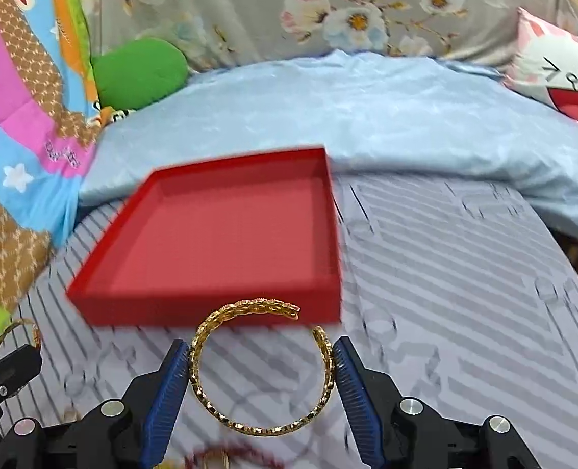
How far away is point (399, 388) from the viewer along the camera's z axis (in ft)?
0.602

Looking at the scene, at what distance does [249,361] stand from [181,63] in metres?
1.092

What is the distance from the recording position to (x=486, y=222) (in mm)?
307

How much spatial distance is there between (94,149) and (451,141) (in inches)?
25.90

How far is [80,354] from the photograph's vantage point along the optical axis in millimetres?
231

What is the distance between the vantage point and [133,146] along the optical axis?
21.73 inches

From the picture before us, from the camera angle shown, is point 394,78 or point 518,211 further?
point 394,78

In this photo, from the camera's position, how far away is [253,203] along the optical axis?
0.386m

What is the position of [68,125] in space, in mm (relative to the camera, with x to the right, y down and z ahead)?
(-501, -272, 572)

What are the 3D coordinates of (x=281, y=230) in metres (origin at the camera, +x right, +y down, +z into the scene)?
(-0.007, -0.004, 0.335)

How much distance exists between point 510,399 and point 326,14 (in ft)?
3.680

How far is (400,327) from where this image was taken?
222 millimetres

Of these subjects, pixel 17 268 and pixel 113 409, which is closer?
pixel 113 409

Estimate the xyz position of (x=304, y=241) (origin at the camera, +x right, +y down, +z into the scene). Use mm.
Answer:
(15, 7, 316)

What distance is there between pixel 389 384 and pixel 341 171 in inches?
13.85

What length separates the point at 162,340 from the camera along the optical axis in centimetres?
23.7

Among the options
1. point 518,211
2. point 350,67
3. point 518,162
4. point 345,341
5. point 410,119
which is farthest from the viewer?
point 350,67

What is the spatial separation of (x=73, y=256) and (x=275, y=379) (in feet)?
1.092

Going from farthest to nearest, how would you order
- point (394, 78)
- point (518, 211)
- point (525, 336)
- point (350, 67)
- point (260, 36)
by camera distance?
point (260, 36) > point (350, 67) > point (394, 78) > point (518, 211) > point (525, 336)

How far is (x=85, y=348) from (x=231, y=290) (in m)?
0.167

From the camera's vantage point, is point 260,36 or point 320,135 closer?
point 320,135

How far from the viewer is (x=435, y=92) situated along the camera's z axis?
2.094 ft

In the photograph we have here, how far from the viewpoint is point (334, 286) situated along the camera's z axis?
0.660ft
